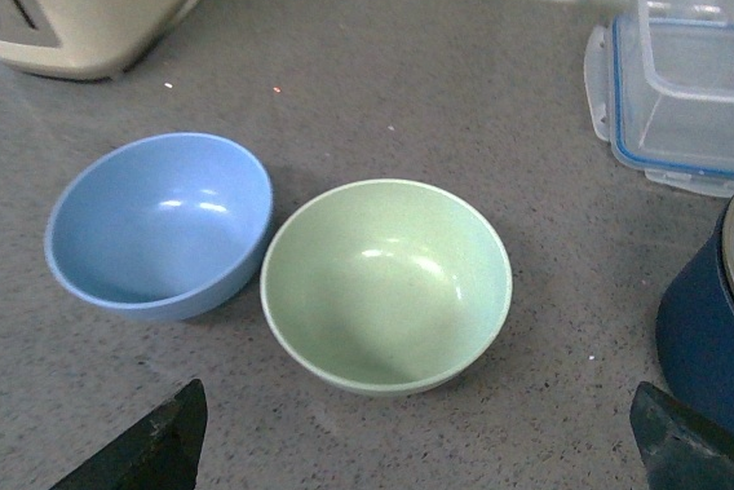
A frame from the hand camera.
| the navy pot at (720, 369) side relative to gripper (left/right) | Right |
| the navy pot at (720, 369) along-axis offset from the jaw tips | 12 cm |
